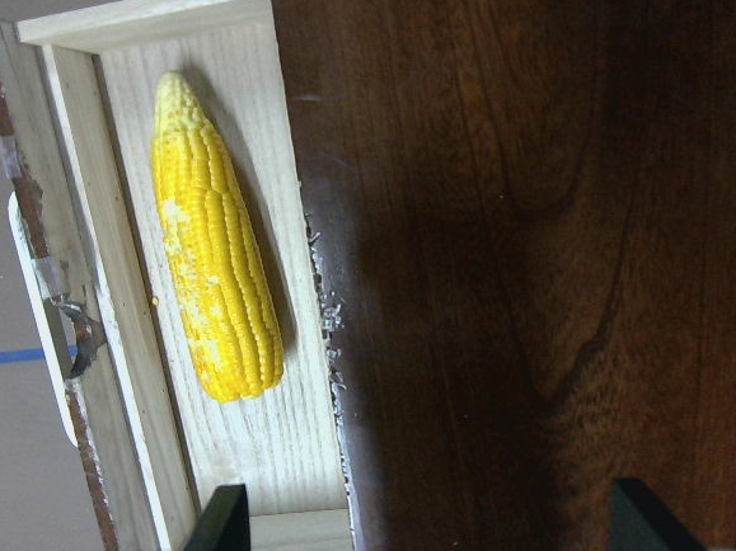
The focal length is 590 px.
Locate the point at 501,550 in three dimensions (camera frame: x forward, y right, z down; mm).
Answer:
(287, 66, 136)

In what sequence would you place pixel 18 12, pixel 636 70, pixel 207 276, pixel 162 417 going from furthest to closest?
pixel 18 12 > pixel 162 417 > pixel 207 276 > pixel 636 70

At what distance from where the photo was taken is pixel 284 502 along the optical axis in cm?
38.5

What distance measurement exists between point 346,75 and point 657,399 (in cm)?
20.3

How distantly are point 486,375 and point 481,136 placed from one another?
10.7cm

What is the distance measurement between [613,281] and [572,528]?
0.12m

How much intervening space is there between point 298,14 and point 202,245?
12.7 cm

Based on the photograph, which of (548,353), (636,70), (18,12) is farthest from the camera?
(18,12)

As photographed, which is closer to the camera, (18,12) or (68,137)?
(68,137)

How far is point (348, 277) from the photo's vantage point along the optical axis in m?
0.26

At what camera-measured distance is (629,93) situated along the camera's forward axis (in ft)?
0.81

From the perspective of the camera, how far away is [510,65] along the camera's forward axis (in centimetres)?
24.6

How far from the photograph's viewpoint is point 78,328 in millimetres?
319

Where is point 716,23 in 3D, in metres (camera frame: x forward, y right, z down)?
(0.240, 0.143, -0.104)

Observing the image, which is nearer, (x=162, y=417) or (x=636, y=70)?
(x=636, y=70)

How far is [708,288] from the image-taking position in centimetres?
26.0

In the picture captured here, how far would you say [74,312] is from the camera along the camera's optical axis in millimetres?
317

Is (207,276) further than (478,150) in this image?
Yes

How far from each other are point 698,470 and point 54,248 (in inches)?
13.16

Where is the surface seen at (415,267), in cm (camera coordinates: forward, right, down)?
(26.2, 2.1, -0.4)

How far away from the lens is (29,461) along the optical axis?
1.719 ft

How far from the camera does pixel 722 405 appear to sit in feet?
0.89

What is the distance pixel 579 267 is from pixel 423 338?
0.08 m
